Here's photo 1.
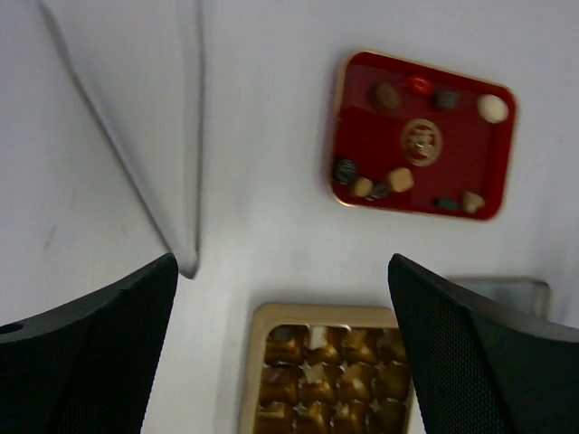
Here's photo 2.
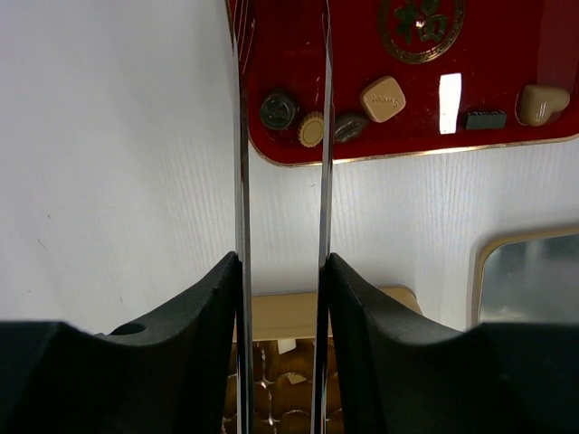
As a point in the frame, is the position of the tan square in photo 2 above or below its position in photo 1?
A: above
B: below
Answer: A: above
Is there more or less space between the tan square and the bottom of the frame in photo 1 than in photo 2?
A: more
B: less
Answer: B: less
